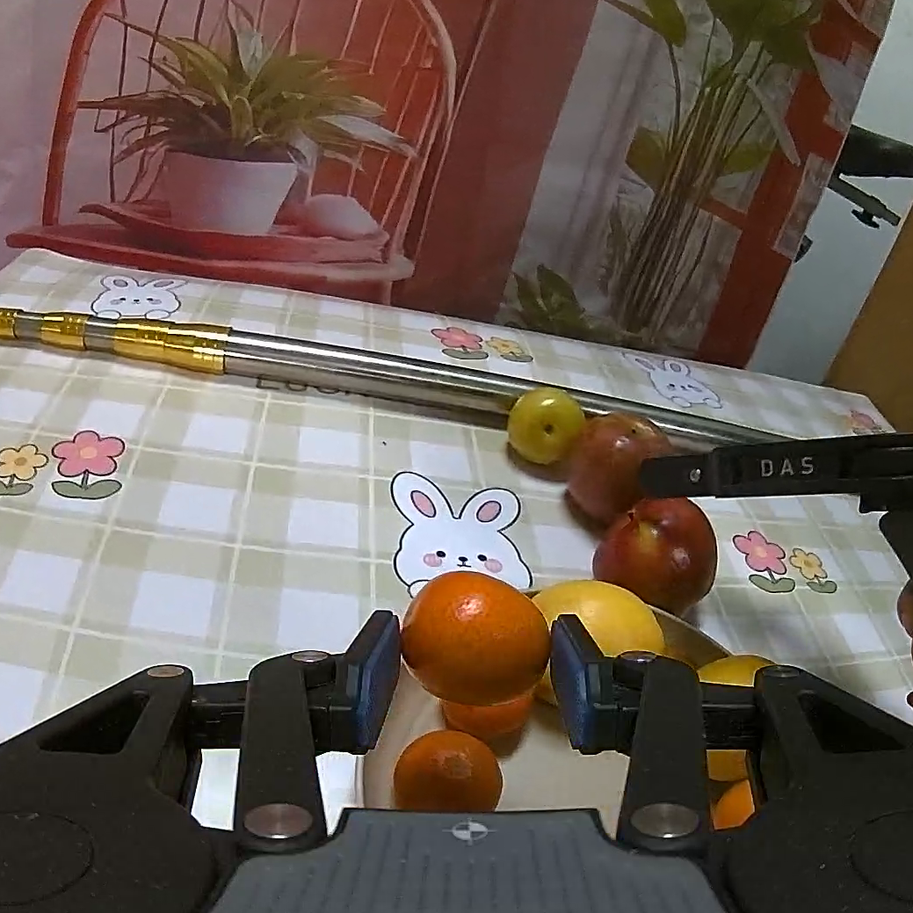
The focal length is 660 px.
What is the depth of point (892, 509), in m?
0.21
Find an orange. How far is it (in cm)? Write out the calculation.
Location: (476, 644)
Edge pixels: (475, 572), (475, 705)
Apparent size = 705 − 572 = 133 px
True size ≈ 3.2 cm
Depth = focal length × true size ÷ apparent size = 660 × 3.2 ÷ 133 = 15.9 cm
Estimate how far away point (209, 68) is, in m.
0.52
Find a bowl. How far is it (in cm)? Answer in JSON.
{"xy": [545, 775], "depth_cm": 24.4}
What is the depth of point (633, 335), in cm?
82.9
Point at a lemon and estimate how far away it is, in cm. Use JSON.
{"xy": [613, 616], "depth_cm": 25.5}
